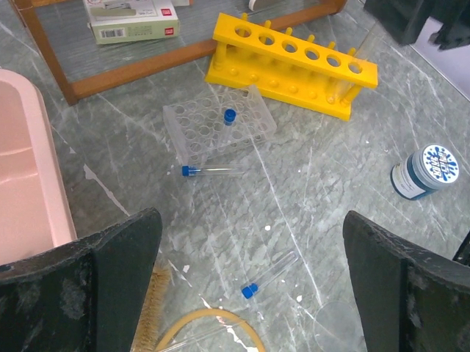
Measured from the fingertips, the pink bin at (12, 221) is 32.7 centimetres away.
